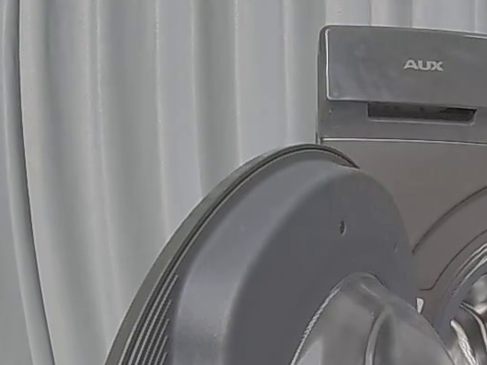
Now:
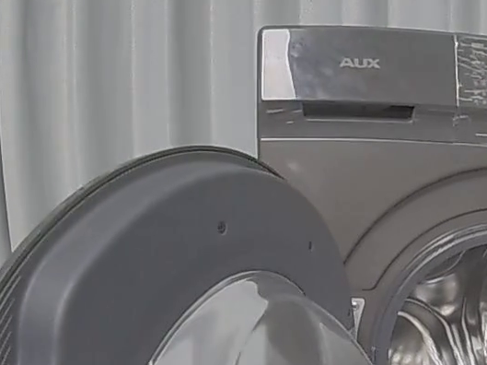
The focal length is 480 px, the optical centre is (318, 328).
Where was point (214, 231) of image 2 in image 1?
[336, 232]
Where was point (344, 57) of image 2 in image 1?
[409, 59]
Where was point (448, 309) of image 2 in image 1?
[482, 307]
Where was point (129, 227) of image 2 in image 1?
[280, 225]
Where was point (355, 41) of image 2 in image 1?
[418, 44]
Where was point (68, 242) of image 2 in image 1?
[220, 240]
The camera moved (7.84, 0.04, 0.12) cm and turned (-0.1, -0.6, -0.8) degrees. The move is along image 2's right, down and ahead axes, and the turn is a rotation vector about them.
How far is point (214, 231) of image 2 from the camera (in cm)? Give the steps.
Match in image 1: (336, 232)
Lens distortion: small
With the camera's turn undone = (336, 232) rotated by (0.1, 0.6, 0.8) degrees = (342, 231)
Shift in x = 342 - 214 = 128 px
Pixels from centre = 342 - 318 = 24 px
Depth = (focal length × move right - pixels from centre × move ahead) / shift = (480 × 7.84 - 24 × 0.12) / 128 = (3763.2 - 2.88) / 128 = 3760.32 / 128 = 29.4 cm
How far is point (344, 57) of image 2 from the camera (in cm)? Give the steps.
Match in image 1: (409, 59)
Lens distortion: too large to triangulate
Depth ≈ 47.1 cm
